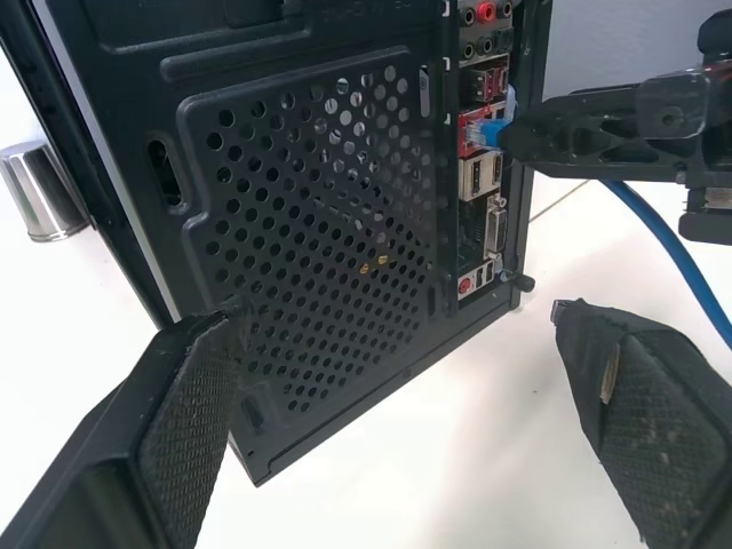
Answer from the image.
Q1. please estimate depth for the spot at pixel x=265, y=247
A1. Approx. 15.9 cm.

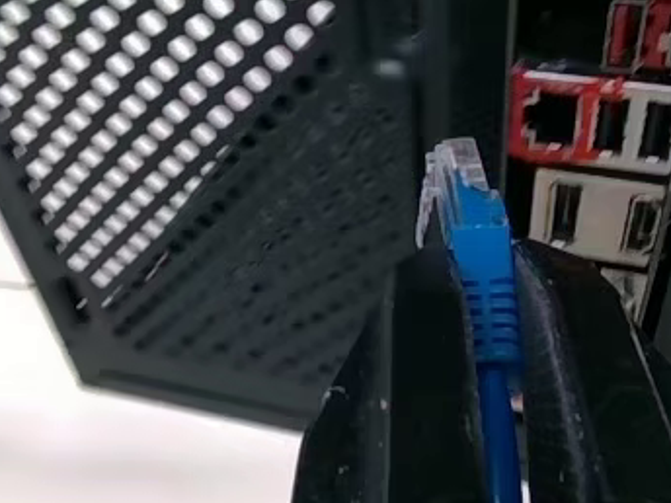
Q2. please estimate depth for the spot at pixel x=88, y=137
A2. Approx. 18.2 cm.

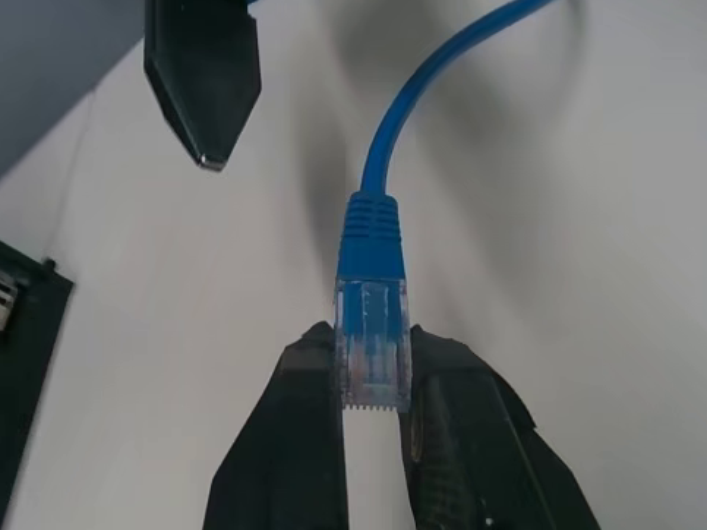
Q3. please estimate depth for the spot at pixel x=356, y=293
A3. Approx. 9.2 cm.

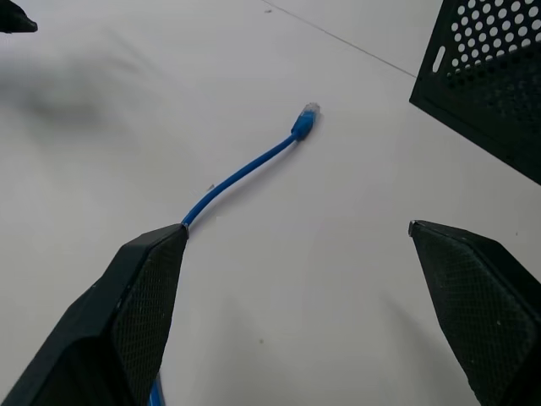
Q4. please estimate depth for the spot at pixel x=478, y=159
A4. Approx. 22.4 cm.

